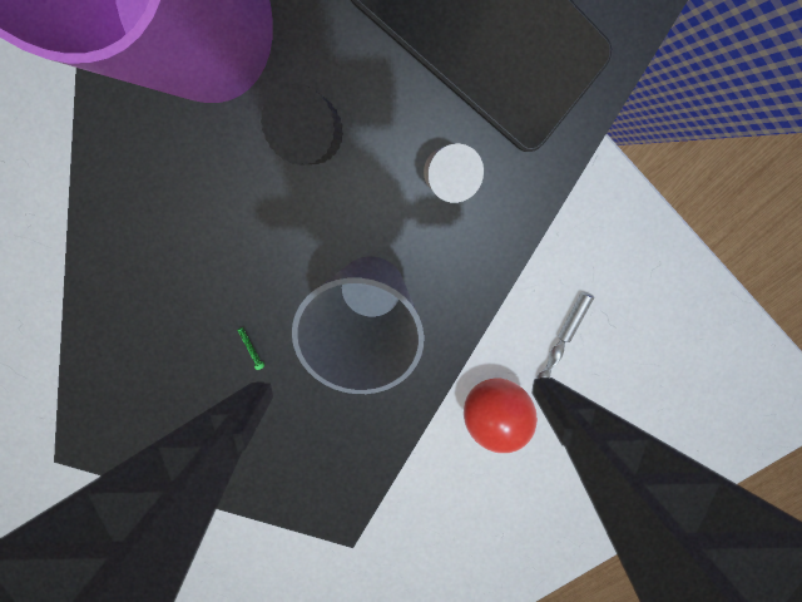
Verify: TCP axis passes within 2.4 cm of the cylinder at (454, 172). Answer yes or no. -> No
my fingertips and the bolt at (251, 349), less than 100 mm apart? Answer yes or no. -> No
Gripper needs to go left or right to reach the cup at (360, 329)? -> Left
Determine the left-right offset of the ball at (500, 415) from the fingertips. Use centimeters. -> 7.2 cm right
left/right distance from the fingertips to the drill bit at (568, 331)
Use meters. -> 0.131 m right
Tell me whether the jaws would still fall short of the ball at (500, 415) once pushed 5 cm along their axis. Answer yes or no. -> Yes
